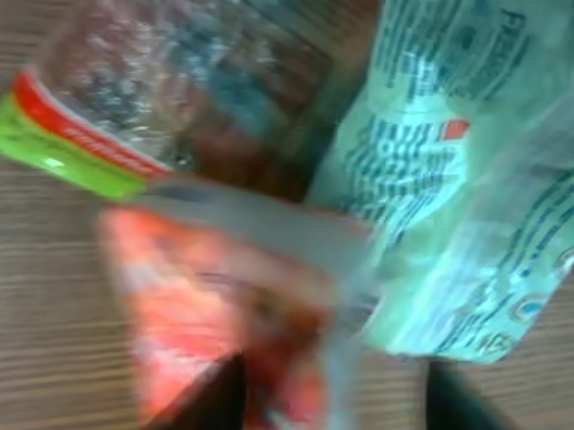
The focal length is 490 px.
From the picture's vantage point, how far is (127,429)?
0.712ft

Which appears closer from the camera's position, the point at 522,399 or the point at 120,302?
the point at 120,302

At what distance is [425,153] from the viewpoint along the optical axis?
0.322ft

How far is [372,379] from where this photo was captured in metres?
0.23

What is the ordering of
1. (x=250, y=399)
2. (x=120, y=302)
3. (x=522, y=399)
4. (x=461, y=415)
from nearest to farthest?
(x=461, y=415) → (x=250, y=399) → (x=120, y=302) → (x=522, y=399)

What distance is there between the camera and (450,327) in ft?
0.41

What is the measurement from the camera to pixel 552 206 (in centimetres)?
10.3

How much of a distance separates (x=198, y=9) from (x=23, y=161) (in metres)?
0.07

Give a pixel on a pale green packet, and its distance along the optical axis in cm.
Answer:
(488, 188), 10.1 cm

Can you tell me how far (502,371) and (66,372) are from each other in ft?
0.68

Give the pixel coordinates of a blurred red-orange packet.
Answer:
(204,291)

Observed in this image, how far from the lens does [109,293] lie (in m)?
0.18

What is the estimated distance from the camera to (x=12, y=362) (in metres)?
0.18

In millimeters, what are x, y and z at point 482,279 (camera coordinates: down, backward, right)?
(16, -115, 48)

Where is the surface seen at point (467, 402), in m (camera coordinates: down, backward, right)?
(0.028, -0.070, 0.027)

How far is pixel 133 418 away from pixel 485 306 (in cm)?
16.1

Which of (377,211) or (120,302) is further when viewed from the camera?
(120,302)

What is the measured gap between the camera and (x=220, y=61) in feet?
0.37
